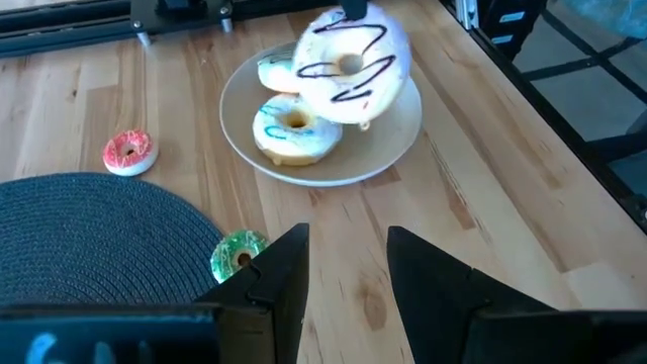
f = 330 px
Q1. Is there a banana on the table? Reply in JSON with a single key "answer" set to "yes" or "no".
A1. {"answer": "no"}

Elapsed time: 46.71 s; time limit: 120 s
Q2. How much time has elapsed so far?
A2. The elapsed time is 46.71 s.

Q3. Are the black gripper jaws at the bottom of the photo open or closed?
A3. The black gripper jaws are open, with a gap between them.

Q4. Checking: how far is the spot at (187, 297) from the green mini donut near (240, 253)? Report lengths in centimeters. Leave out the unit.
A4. 5.2

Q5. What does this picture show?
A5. A robot gripper's view of a wooden table with toy-like donuts on and around a plate, next to a dark woven mat.

